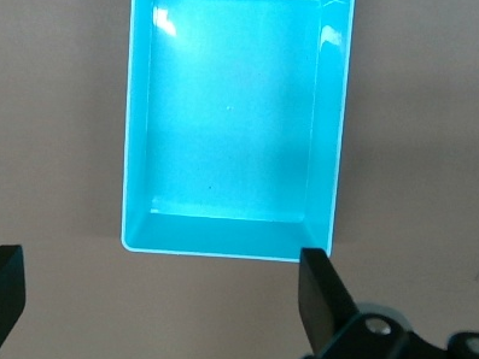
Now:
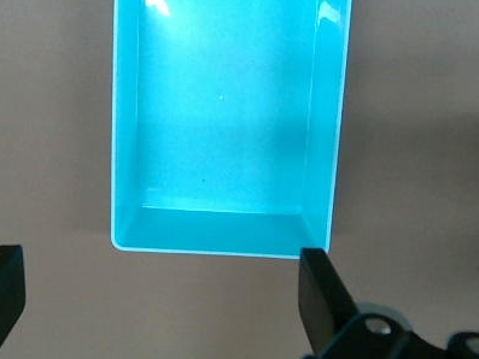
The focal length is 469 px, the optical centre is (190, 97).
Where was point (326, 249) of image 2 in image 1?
[327, 253]
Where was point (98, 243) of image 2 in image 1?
[108, 246]
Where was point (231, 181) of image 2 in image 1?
[236, 188]
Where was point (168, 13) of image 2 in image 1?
[179, 27]
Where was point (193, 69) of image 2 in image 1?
[202, 80]
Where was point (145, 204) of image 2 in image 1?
[154, 209]
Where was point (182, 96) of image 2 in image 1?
[191, 106]
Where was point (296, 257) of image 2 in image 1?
[297, 259]
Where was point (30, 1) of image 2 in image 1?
[49, 13]
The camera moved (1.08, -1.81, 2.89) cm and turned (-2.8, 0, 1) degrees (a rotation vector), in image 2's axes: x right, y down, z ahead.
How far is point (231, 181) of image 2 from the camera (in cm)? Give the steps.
Same point in image 1: (236, 188)
Lens distortion: small
With the camera's turn undone = (236, 188) rotated by (2.8, 0, -1) degrees = (237, 164)
Parallax in y = 164 - 181 = -17 px
Pixels from centre = 164 - 97 = 67 px
Depth = (focal length × move down - pixels from centre × move ahead) / parallax = (469 × (-1.81) - 67 × 2.89) / (-17) = (-848.89 - 193.63) / (-17) = -1042.52 / (-17) = 61.3 cm
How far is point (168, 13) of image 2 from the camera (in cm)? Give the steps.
Same point in image 1: (179, 27)
Lens distortion: small
With the camera's turn undone = (179, 27) rotated by (2.8, 0, -1) degrees = (177, 4)
Parallax in x = 177 - 168 = 9 px, too small to triangulate
Depth by eye ≈ 58.0 cm
